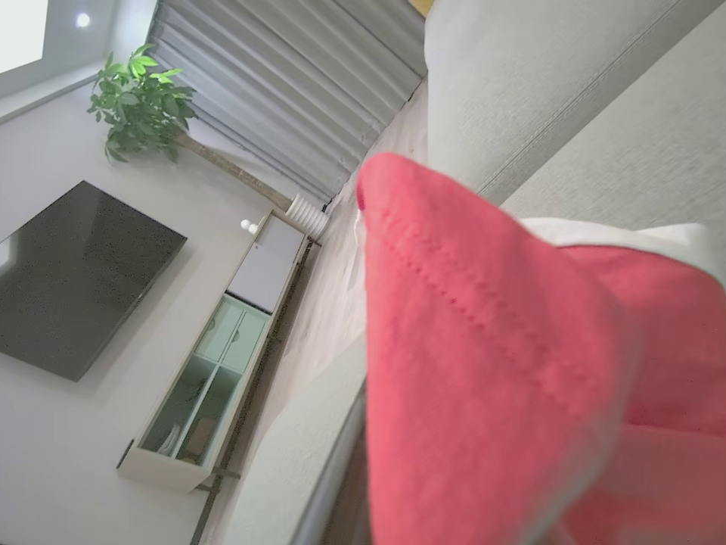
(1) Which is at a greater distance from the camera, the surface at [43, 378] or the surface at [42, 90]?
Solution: surface at [42, 90]
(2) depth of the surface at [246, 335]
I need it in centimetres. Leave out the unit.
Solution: 230
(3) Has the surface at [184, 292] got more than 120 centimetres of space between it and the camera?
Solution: Yep
